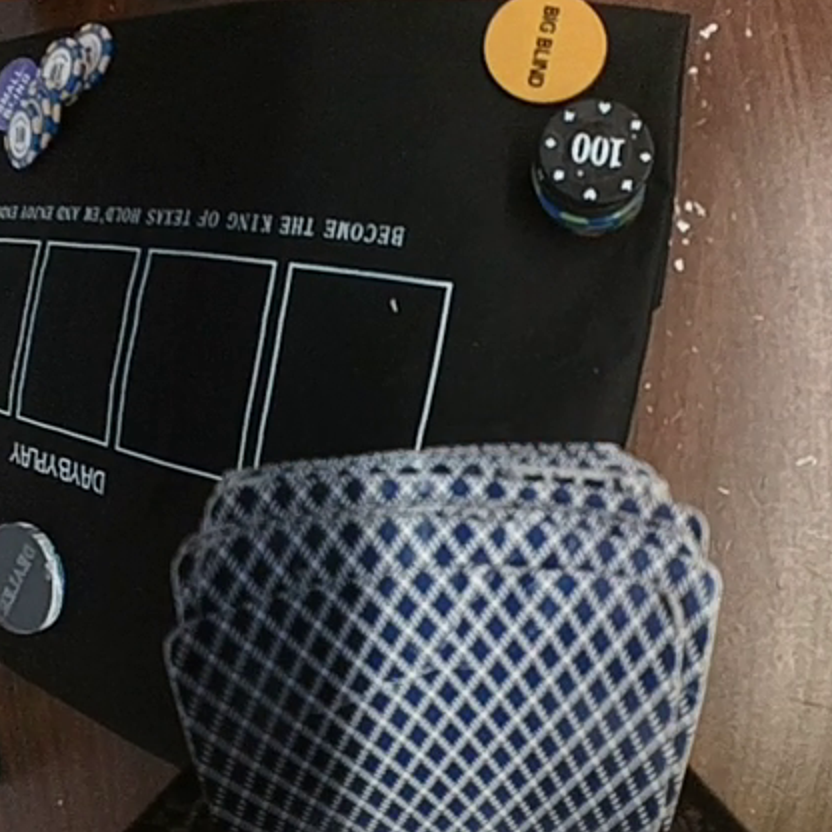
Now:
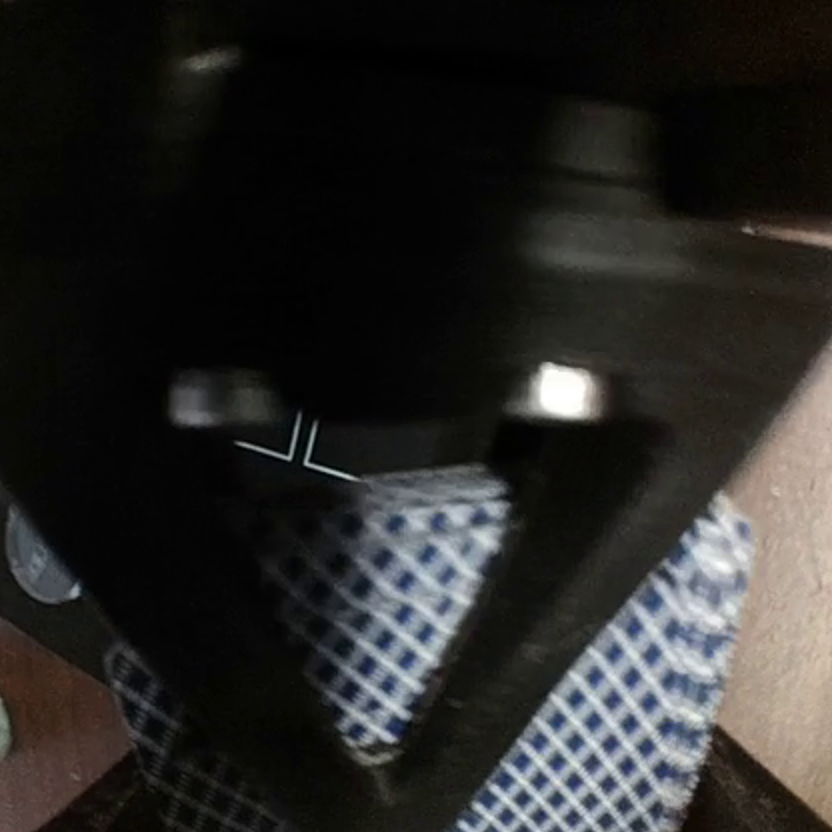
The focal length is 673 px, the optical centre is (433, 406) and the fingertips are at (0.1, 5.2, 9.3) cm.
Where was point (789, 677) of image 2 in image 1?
[751, 678]
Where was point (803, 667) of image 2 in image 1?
[765, 668]
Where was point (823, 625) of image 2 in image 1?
[783, 625]
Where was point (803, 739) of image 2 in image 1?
[771, 740]
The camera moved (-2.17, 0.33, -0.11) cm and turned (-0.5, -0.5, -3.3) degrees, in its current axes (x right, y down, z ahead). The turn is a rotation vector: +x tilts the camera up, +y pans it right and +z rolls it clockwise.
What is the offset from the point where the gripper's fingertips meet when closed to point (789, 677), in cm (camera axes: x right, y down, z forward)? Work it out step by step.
In image 1: (751, 678)
Lens distortion: too large to triangulate
Depth ≈ 22.3 cm
Right of the camera ≈ 13.8 cm
Down from the camera ≈ 10.5 cm
Offset = (right, down, depth) - fingertips = (13.8, 10.5, 22.3) - (0.1, 5.2, 9.3) = (13.7, 5.3, 13.0) cm
Between the fingers? no
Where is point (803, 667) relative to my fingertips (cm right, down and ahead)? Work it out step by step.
In image 1: (765, 668)
Lens distortion: too large to triangulate
Depth ≈ 22.2 cm
Right of the camera ≈ 14.4 cm
Down from the camera ≈ 10.2 cm
Offset = (right, down, depth) - fingertips = (14.4, 10.2, 22.2) - (0.1, 5.2, 9.3) = (14.3, 5.0, 12.9) cm
Between the fingers? no
